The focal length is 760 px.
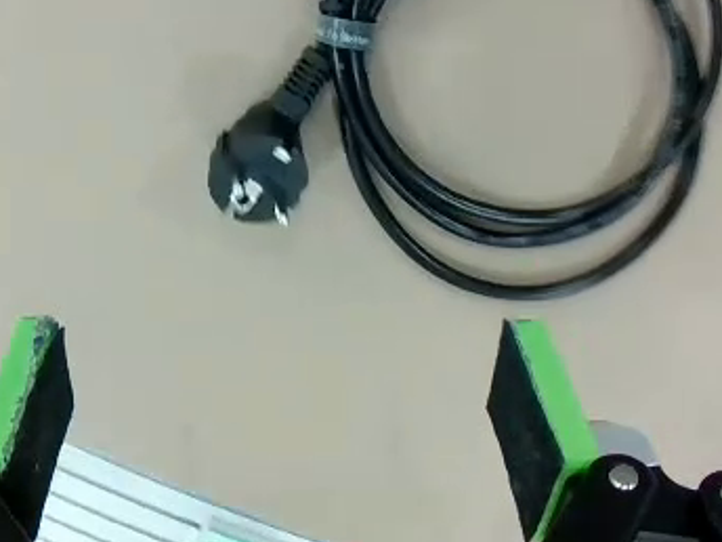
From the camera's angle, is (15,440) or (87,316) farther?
(87,316)

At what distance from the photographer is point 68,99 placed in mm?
291

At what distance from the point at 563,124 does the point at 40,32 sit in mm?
216

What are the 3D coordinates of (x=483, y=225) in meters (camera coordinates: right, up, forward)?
(0.051, 0.018, 0.309)

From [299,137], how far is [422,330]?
0.106m

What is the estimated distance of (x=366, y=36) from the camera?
0.872ft

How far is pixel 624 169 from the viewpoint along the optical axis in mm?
303

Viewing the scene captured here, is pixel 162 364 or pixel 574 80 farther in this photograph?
pixel 162 364

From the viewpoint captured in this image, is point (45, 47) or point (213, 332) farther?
point (213, 332)

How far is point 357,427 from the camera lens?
0.353 m

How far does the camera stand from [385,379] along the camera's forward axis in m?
0.342

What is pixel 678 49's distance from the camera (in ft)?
0.906

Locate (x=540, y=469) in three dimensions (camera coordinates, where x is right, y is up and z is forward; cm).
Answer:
(2.9, -3.2, 11.8)

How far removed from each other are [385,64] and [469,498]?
21.6 cm

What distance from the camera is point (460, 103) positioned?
293 millimetres

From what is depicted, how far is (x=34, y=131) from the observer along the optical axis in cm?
29.6

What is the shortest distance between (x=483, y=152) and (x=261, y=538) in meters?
0.393

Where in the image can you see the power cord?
[529, 133]
